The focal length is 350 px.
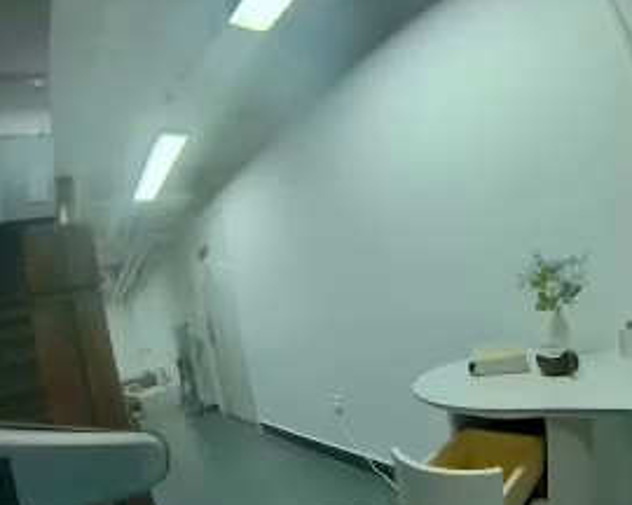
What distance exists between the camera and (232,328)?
3209mm

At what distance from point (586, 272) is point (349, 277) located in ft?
3.865

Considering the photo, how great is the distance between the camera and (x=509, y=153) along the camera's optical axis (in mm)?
1168

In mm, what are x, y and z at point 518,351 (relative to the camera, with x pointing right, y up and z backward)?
(557, -254, -849)

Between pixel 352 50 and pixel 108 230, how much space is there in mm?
3402

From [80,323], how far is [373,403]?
148.6cm

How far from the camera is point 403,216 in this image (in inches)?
61.49

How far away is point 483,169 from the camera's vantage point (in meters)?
1.250

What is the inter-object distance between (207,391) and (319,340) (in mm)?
2485

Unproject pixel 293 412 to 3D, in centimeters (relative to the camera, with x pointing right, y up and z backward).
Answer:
(-18.3, -117.2, -242.9)

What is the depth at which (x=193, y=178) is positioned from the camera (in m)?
3.530

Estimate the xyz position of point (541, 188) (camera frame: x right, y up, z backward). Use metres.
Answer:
(0.742, 0.247, -1.072)

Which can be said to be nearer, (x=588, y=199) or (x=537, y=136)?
(x=588, y=199)

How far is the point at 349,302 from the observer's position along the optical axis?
187.1cm

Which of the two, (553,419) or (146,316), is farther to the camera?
(146,316)

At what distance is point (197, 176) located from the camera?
3550 mm

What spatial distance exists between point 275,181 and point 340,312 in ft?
3.376

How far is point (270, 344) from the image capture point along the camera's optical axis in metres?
2.635

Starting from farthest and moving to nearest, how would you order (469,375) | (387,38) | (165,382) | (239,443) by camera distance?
(165,382) → (239,443) → (387,38) → (469,375)

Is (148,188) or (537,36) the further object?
(148,188)

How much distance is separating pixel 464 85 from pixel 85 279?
4.615 ft

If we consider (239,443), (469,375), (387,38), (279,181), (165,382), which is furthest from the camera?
(165,382)

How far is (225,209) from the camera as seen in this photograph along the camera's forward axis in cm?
311.0
